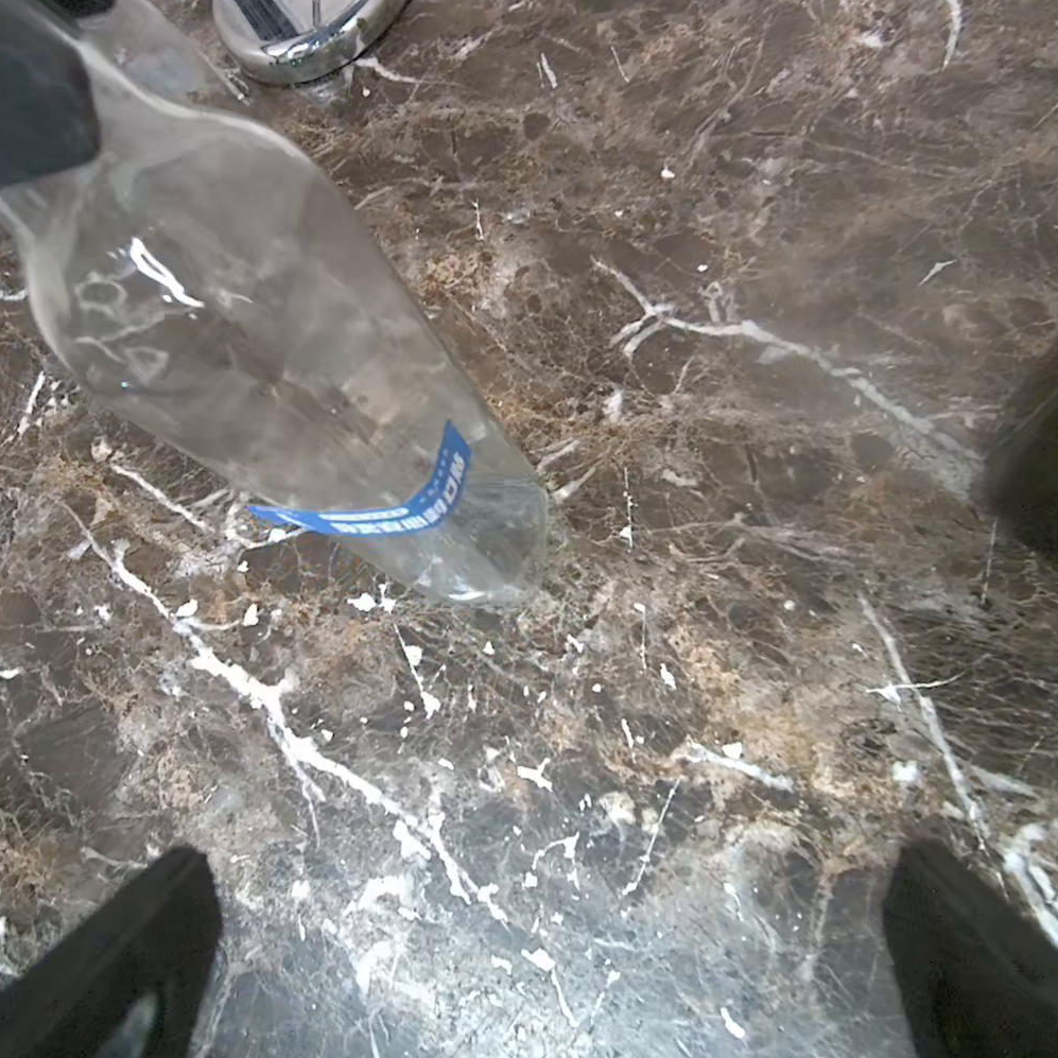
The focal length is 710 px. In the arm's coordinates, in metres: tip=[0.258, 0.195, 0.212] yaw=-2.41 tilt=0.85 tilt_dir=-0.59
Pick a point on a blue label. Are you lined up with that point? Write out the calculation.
Blue label: at (412, 514)
Going straight down, the gripper lands at: (699, 804)
Gap right in the image ≈ -0.057 m
Gap up in the image ≈ 0.071 m
Image right, in the arm's axes = (cos(yaw), sin(yaw)) = (cos(-2.41), sin(-2.41)) = (-0.744, -0.668)
Image up, in the arm's axes = (-sin(yaw), cos(yaw)) = (0.668, -0.744)
Move = gap right · image right + gap up · image up = -0.057 · (-0.744, -0.668) + 0.071 · (0.668, -0.744) = (0.090, -0.015) m
New position = tip + move = (0.258, 0.195) + (0.090, -0.015) = (0.348, 0.180) m
Distance to move = √(0.090² + (-0.015)²) = 0.091 m
Lined up (within 0.02 m)? 0.091 ≥ 0.02, so no
